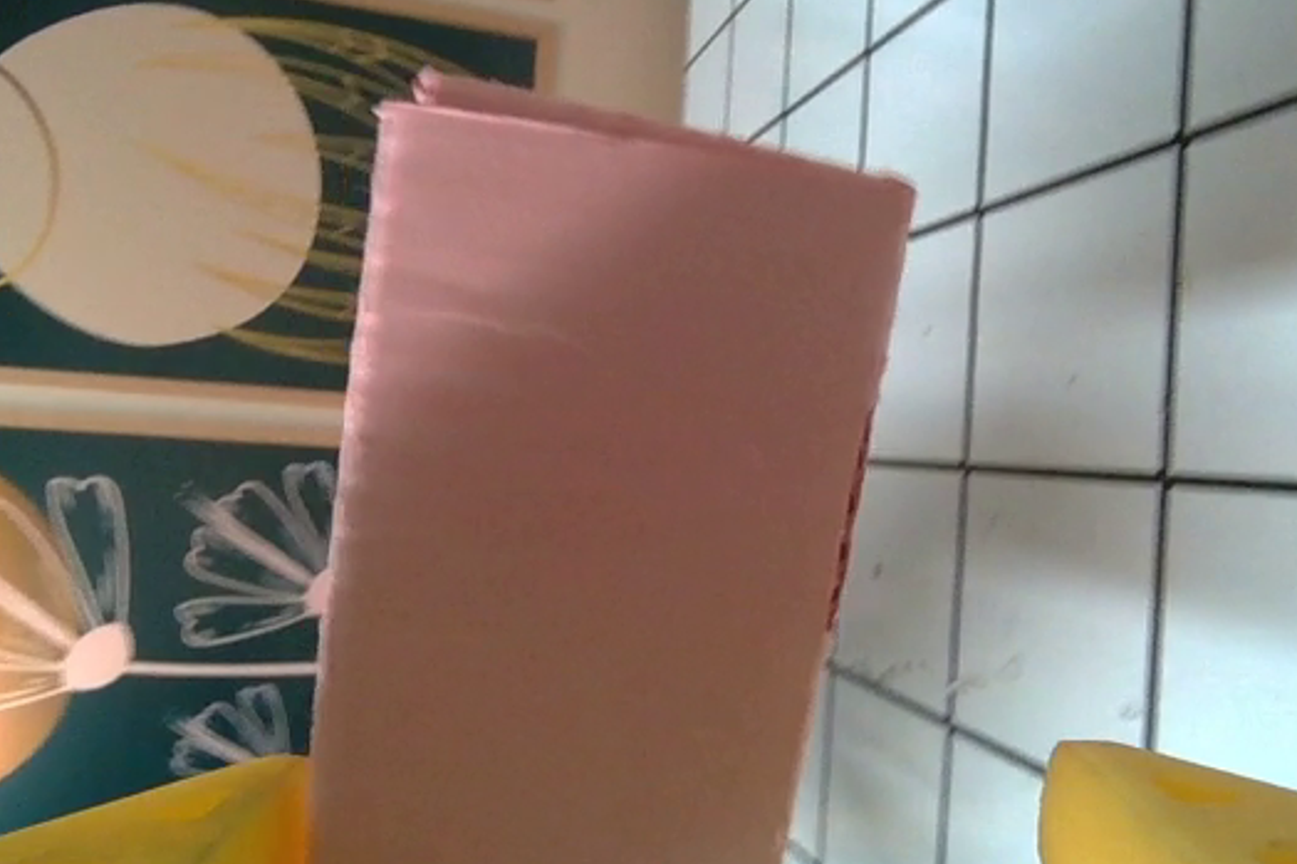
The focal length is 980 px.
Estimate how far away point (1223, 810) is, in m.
0.074
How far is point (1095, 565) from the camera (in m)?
0.311
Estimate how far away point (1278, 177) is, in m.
0.254
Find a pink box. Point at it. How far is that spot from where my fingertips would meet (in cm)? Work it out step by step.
Where the fingertips would meet: at (681, 802), depth ≈ 9.3 cm
Pink box: at (624, 320), depth ≈ 7.9 cm
Ahead = object depth - fingertip depth = 7.9 - 9.3 = -1.4 cm
Right of the fingertips ≈ -0.5 cm
Down from the fingertips ≈ -4.4 cm
Total distance = √(ahead² + right² + down²) = √((-1.4)² + (-0.5)² + (-4.4)²) = 4.6 cm
